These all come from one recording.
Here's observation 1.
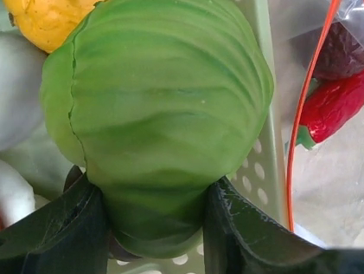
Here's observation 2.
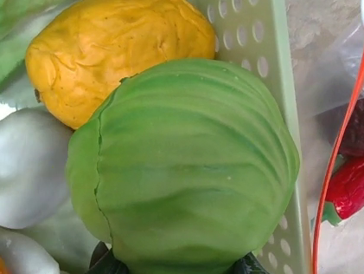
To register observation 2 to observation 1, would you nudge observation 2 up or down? Up.
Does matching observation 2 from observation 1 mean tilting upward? Yes.
